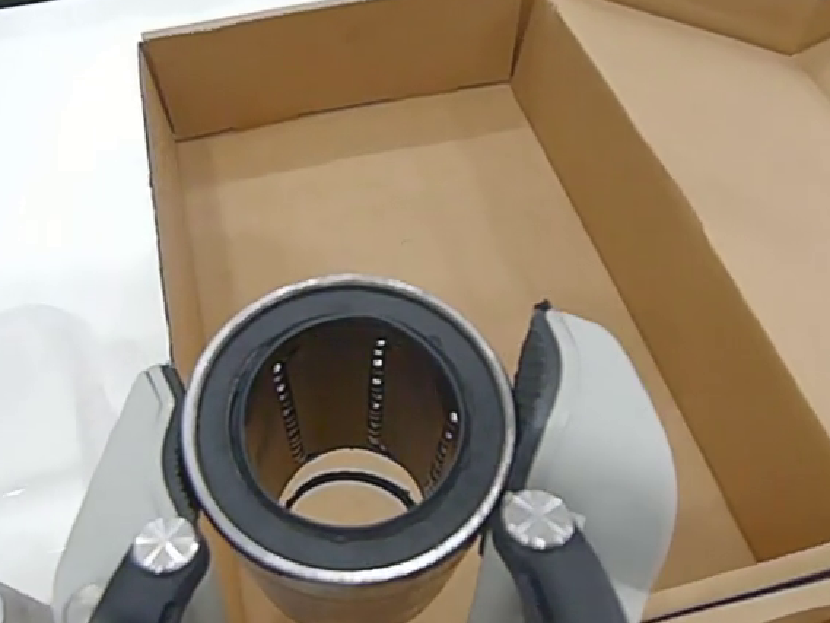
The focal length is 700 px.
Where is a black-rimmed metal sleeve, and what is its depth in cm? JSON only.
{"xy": [340, 582], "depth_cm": 9.7}
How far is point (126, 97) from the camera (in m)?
0.420
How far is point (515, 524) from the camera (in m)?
0.088
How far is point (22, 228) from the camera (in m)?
0.370
